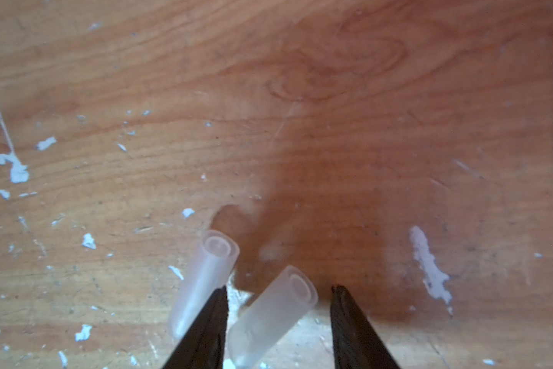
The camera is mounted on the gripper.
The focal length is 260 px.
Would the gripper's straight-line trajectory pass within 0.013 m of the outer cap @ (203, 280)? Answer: no
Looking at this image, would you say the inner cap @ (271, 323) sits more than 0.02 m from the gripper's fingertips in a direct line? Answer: no
